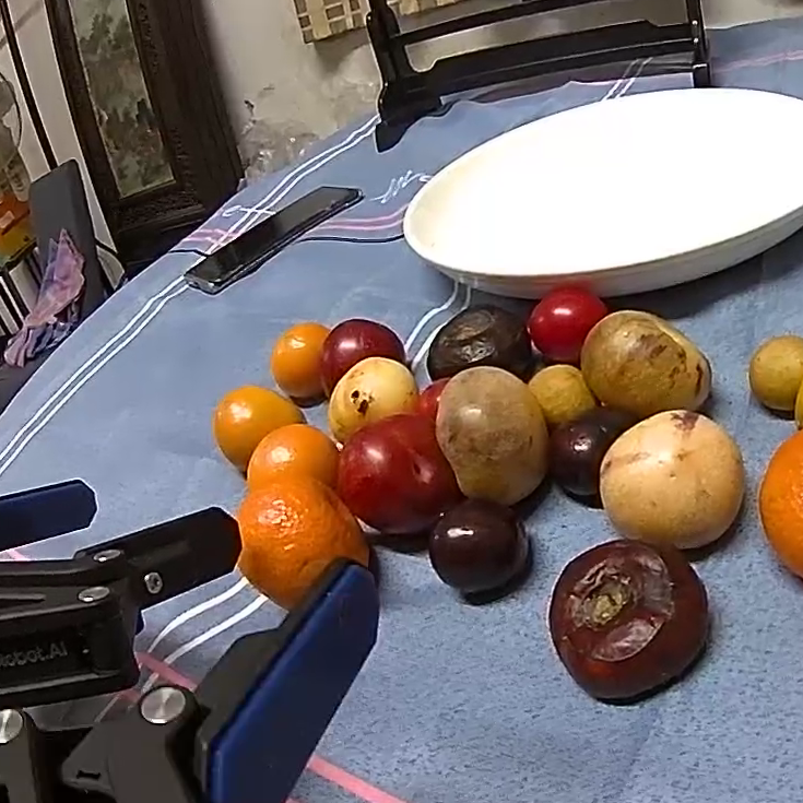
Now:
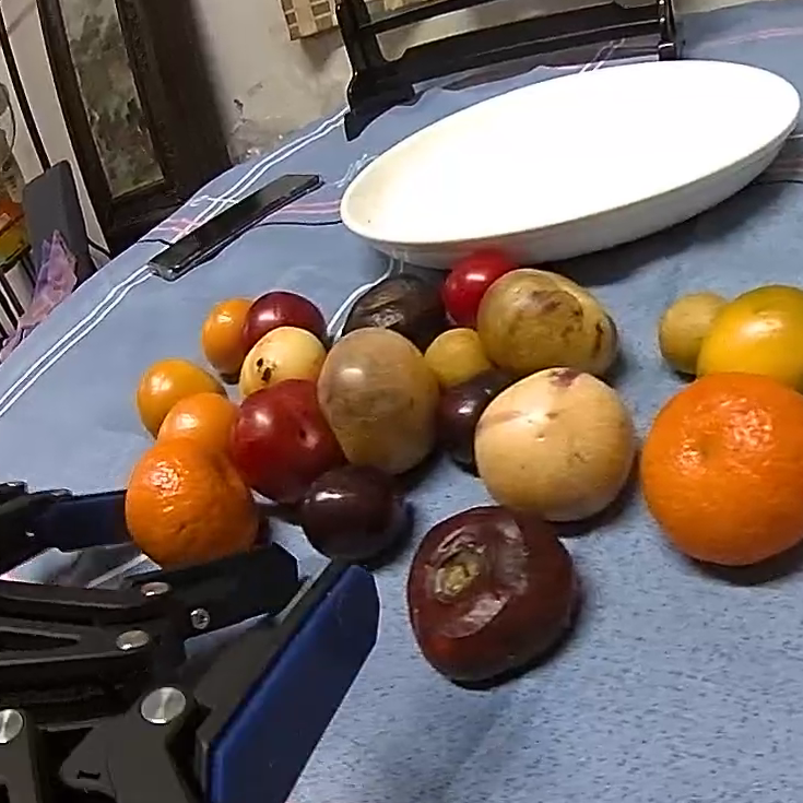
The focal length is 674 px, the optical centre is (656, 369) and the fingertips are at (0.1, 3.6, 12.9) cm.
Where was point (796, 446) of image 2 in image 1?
out of view
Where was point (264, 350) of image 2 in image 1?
[358, 381]
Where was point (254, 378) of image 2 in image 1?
[348, 409]
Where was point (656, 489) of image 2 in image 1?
[779, 523]
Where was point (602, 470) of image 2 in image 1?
[723, 504]
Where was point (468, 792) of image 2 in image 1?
[640, 796]
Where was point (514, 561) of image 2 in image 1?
[661, 591]
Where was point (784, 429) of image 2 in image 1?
out of view
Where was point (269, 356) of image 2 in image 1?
[364, 388]
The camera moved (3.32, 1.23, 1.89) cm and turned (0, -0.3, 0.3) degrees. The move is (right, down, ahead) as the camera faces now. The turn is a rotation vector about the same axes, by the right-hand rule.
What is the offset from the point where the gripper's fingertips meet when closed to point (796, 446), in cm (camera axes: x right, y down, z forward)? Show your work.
Same point in image 1: out of view, so can't triangulate
Depth by eye ≈ 13.8 cm
Right of the camera = (x - centre x) * depth / focal length = (796 - 656) * 13.8 / 674 = 2.9 cm
Down from the camera = (y - centre y) * depth / focal length = (446 - 369) * 13.8 / 674 = 1.6 cm
Offset = (right, down, depth) - fingertips = (2.9, 1.6, 13.8) - (0.1, 3.6, 12.9) = (2.8, -2.0, 0.9) cm
Would the fingertips close on that exact spot? maybe
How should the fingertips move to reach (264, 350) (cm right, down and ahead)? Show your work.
Same point in image 1: (358, 381)
Lens distortion: too large to triangulate
Depth by eye ≈ 21.6 cm
Right of the camera ≈ -14.3 cm
Down from the camera ≈ -0.7 cm
Offset = (right, down, depth) - fingertips = (-14.3, -0.7, 21.6) - (0.1, 3.6, 12.9) = (-14.4, -4.3, 8.7) cm
Would the fingertips close on that exact spot? no
